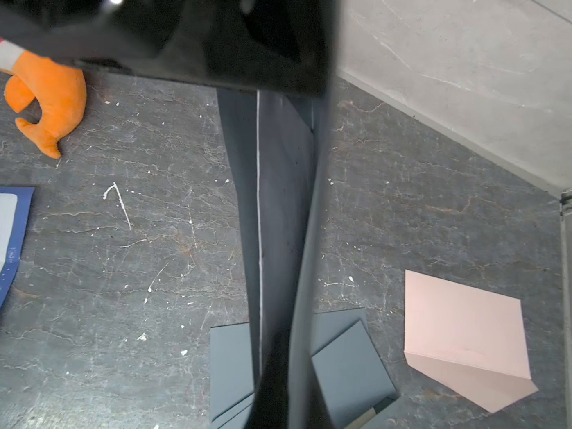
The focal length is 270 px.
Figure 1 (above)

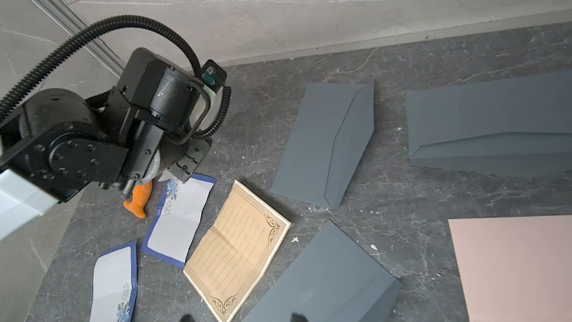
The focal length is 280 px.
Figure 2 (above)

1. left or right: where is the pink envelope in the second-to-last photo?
right
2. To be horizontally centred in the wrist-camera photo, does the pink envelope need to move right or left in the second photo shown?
left
